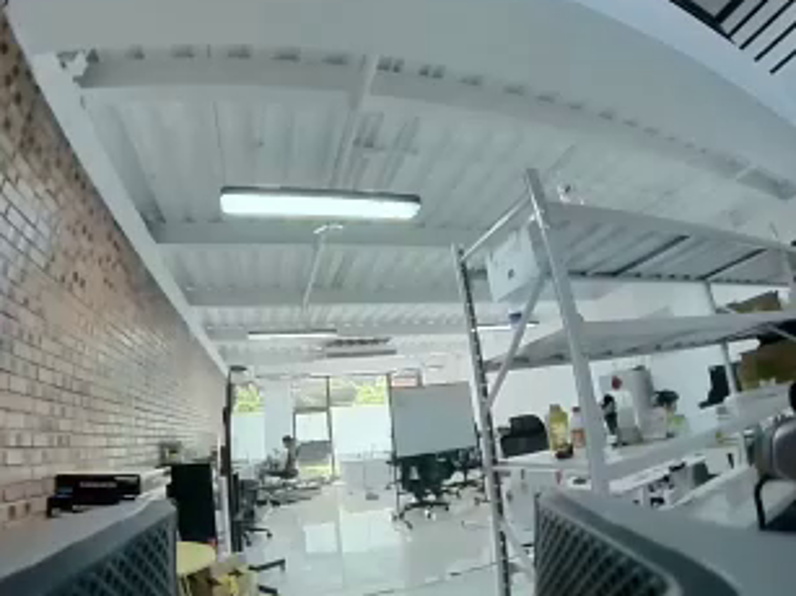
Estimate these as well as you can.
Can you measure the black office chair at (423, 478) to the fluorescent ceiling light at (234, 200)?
About 423.4 centimetres

